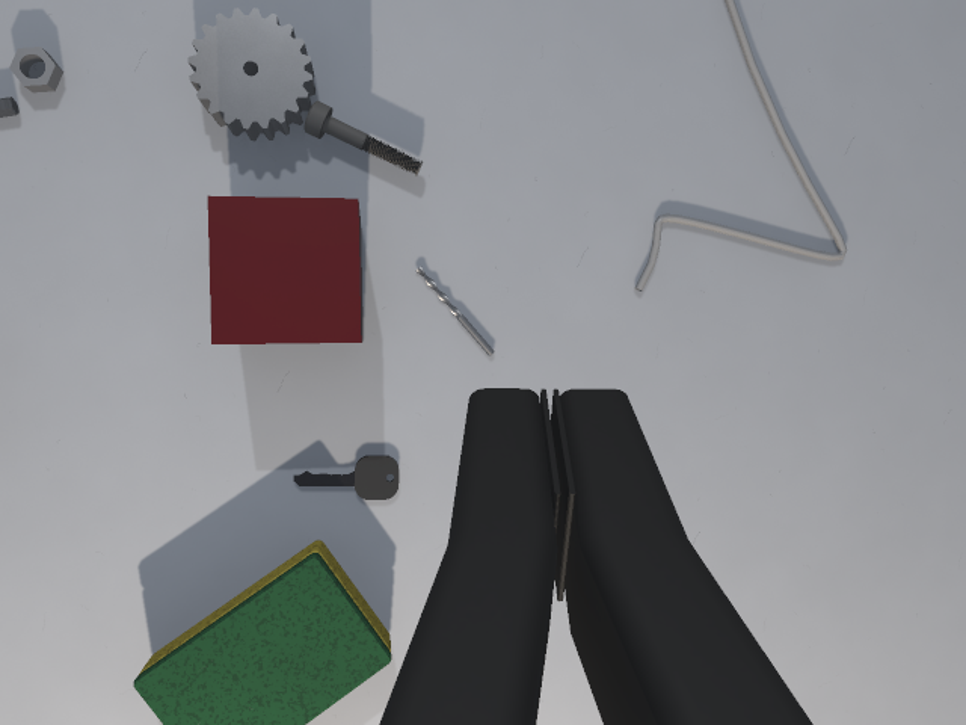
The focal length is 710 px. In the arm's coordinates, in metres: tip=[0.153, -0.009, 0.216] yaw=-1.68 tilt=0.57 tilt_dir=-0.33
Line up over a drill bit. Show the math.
Drill bit: pixel (458, 313)
Going straight down, the gripper lands at: (422, 369)
Error right in the image: about 0.017 m
Error up in the image: about 0.027 m
Image right, in the arm's axes = (cos(yaw), sin(yaw)) = (cos(-1.68), sin(-1.68)) = (-0.109, -0.994)
Image up, in the arm's axes = (-sin(yaw), cos(yaw)) = (0.994, -0.109)
Move = error right * image right + error up * image up = 0.017 * (-0.109, -0.994) + 0.027 * (0.994, -0.109) = (0.025, -0.020) m
Goal = tip + move = (0.153, -0.009) + (0.025, -0.020) = (0.178, -0.029) m
Distance to move = sqrt(0.025^2 + (-0.020)^2) = 0.032 m
Lined up already (within 0.02 m)? 0.032 >= 0.02, so no
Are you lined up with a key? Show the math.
Key: pixel (363, 478)
Going straight down, the gripper lands at: (422, 369)
Error right in the image: about -0.028 m
Error up in the image: about -0.051 m
Image right, in the arm's axes = (cos(yaw), sin(yaw)) = (cos(-1.68), sin(-1.68)) = (-0.109, -0.994)
Image up, in the arm's axes = (-sin(yaw), cos(yaw)) = (0.994, -0.109)
Move = error right * image right + error up * image up = -0.028 * (-0.109, -0.994) + (-0.051) * (0.994, -0.109) = (-0.048, 0.033) m
Goal = tip + move = (0.153, -0.009) + (-0.048, 0.033) = (0.105, 0.024) m
Distance to move = sqrt((-0.048)^2 + 0.033^2) = 0.058 m
Lined up (within 0.02 m)? 0.058 >= 0.02, so no
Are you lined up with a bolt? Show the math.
Bolt: pixel (355, 138)
Going straight down, the gripper lands at: (422, 369)
Error right in the image: about -0.032 m
Error up in the image: about 0.106 m
Image right, in the arm's axes = (cos(yaw), sin(yaw)) = (cos(-1.68), sin(-1.68)) = (-0.109, -0.994)
Image up, in the arm's axes = (-sin(yaw), cos(yaw)) = (0.994, -0.109)
Move = error right * image right + error up * image up = -0.032 * (-0.109, -0.994) + 0.106 * (0.994, -0.109) = (0.109, 0.020) m
Goal = tip + move = (0.153, -0.009) + (0.109, 0.020) = (0.262, 0.011) m
Distance to move = sqrt(0.109^2 + 0.020^2) = 0.111 m
Lined up (within 0.02 m)? 0.111 >= 0.02, so no
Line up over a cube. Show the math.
Cube: pixel (286, 271)
Going straight down, the gripper lands at: (422, 369)
Error right in the image: about -0.057 m
Error up in the image: about 0.041 m
Image right, in the arm's axes = (cos(yaw), sin(yaw)) = (cos(-1.68), sin(-1.68)) = (-0.109, -0.994)
Image up, in the arm's axes = (-sin(yaw), cos(yaw)) = (0.994, -0.109)
Move = error right * image right + error up * image up = -0.057 * (-0.109, -0.994) + 0.041 * (0.994, -0.109) = (0.047, 0.052) m
Goal = tip + move = (0.153, -0.009) + (0.047, 0.052) = (0.200, 0.043) m
Distance to move = sqrt(0.047^2 + 0.052^2) = 0.070 m
Lined up already (within 0.02 m)? 0.070 >= 0.02, so no
